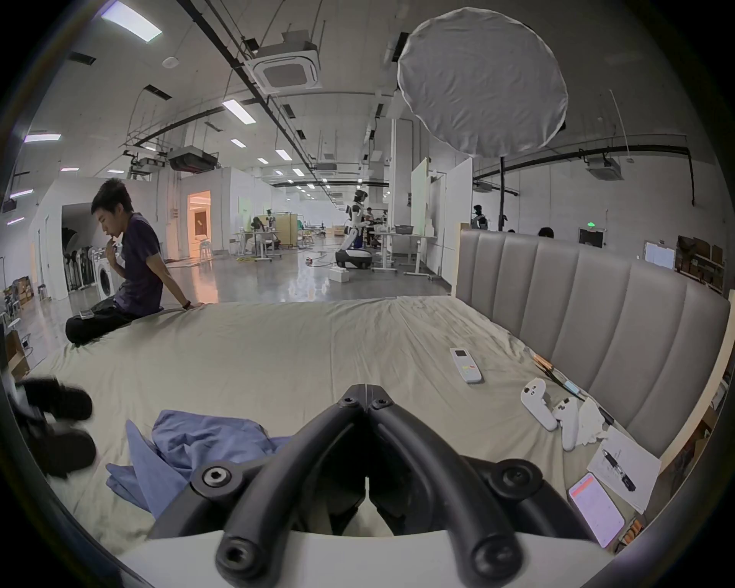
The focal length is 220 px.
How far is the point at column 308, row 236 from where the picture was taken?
The point at column 308, row 236 sits about 229.0 in away.
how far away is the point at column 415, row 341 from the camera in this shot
Somewhere near 25.6 in.
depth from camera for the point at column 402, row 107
131.6 in.
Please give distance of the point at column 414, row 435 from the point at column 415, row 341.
Roughly 23.9 in.
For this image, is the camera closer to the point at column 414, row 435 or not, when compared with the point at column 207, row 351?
Yep.
